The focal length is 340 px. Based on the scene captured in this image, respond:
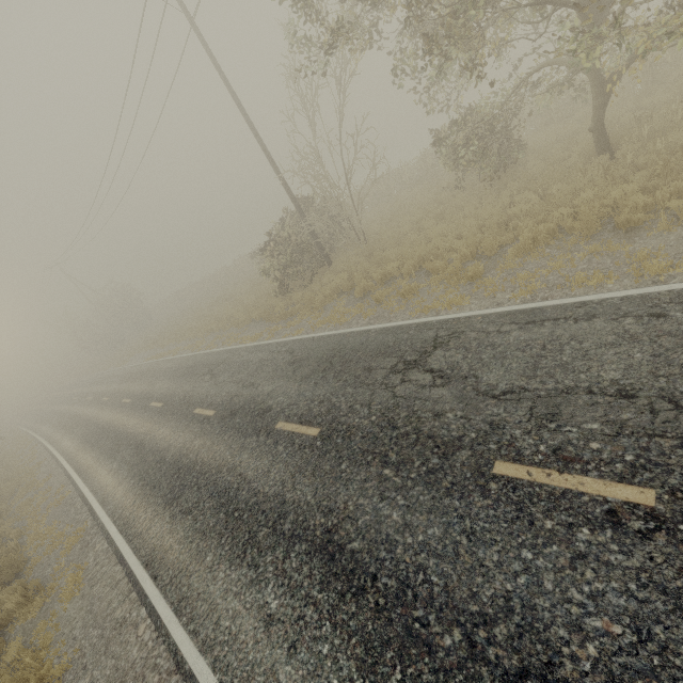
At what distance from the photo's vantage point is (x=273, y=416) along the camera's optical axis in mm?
8297

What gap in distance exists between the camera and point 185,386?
14.3 m

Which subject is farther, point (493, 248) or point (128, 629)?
point (493, 248)

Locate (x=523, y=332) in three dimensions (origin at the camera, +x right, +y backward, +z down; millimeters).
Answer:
(3209, -6023, -160)

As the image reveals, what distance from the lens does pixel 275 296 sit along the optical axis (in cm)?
1756

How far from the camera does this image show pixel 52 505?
496 inches

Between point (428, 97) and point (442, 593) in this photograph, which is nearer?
point (442, 593)

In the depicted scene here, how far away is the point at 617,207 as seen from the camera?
820cm

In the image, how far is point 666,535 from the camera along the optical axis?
2.98 metres

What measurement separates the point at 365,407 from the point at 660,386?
4.28 meters

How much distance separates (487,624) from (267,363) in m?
9.32

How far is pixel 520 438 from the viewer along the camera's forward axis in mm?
4418

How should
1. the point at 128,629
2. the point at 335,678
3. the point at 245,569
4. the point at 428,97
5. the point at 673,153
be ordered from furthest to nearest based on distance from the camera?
the point at 428,97 > the point at 673,153 > the point at 128,629 > the point at 245,569 > the point at 335,678

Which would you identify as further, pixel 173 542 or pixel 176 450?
pixel 176 450

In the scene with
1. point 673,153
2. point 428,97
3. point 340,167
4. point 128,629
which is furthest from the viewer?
point 340,167

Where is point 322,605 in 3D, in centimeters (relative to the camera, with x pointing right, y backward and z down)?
(-23, -416, 321)

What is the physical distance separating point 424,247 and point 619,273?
20.0 feet

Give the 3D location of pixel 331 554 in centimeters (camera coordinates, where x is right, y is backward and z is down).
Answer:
(-14, -461, 287)

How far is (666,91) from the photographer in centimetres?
1137

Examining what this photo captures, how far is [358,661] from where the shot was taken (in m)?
3.53

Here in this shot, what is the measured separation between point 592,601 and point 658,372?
2.79 meters
